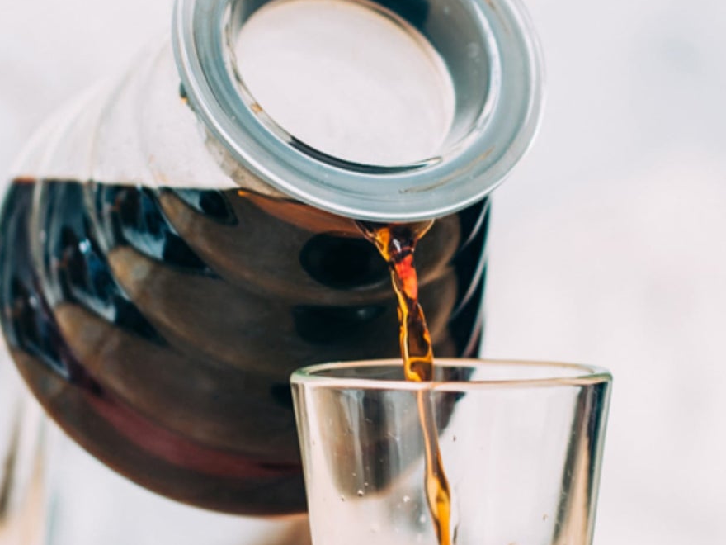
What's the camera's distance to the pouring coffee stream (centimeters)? 49.5 centimeters
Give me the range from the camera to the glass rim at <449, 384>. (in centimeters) 46.9 centimeters
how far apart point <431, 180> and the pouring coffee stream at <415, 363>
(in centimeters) 4.8 centimeters
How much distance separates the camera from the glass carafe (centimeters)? 48.7 centimeters
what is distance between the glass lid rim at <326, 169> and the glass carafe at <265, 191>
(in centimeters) 2.8 centimeters
